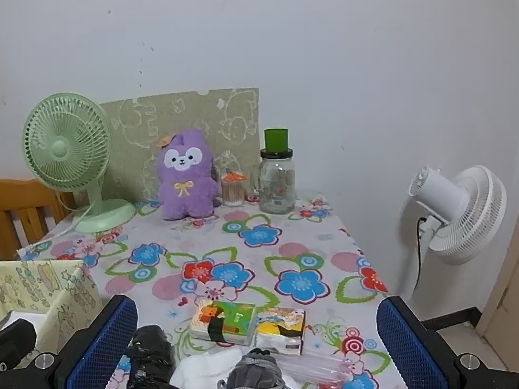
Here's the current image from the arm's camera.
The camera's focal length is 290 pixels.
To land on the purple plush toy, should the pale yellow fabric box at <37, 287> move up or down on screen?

up

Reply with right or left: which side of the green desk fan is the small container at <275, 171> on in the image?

right

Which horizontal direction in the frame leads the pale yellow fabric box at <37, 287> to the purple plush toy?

right

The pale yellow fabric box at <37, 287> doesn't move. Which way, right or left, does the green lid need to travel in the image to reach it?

left

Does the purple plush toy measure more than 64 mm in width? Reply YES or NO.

YES

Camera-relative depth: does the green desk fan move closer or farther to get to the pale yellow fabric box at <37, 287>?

closer

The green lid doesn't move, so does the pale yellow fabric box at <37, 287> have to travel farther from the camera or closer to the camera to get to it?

farther

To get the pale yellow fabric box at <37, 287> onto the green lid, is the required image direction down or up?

up

